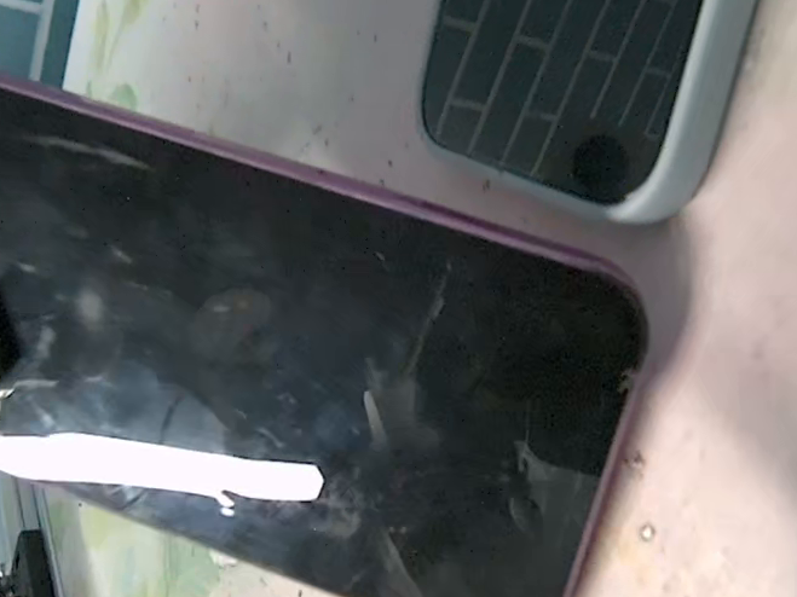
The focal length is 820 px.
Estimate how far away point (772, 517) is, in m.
0.120
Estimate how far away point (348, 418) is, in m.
0.140
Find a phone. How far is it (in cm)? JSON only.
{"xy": [277, 324], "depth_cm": 13.8}
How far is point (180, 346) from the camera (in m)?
0.142
